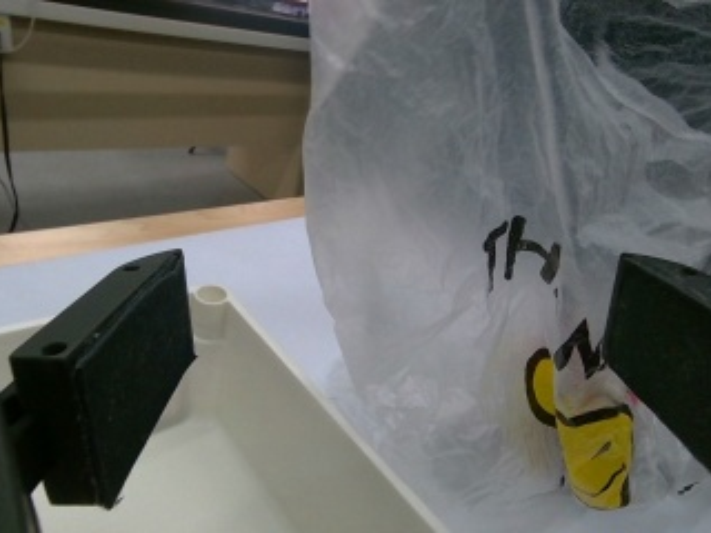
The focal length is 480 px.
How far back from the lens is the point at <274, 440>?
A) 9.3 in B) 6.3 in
A

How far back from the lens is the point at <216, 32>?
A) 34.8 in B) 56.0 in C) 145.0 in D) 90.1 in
B

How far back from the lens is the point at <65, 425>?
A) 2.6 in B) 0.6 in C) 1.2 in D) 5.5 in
A

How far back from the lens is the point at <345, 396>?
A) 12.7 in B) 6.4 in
A

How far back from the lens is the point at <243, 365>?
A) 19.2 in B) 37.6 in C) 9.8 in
C

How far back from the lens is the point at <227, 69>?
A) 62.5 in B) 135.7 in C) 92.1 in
A

